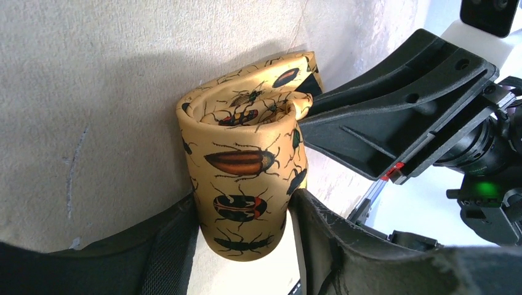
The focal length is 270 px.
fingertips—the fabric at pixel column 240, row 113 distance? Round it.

0.05 meters

